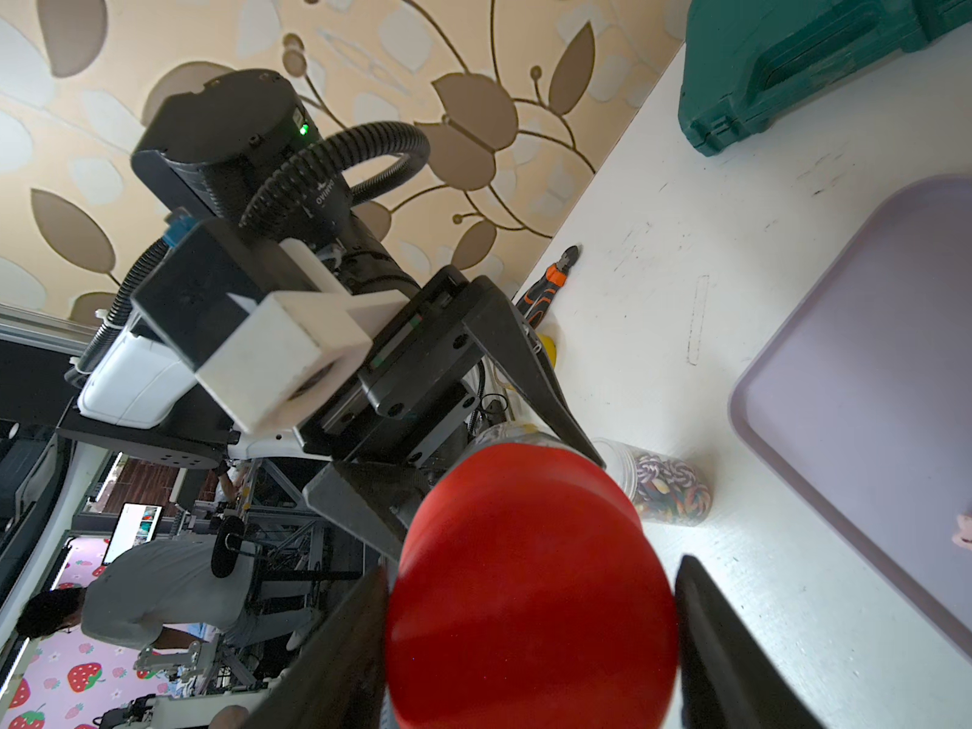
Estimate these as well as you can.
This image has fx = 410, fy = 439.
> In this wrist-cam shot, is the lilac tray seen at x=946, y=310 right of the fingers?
Yes.
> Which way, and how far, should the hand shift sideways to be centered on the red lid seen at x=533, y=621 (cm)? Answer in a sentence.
My estimate is 0.3 cm to the right.
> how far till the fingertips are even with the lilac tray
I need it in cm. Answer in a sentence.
It's 18.3 cm.
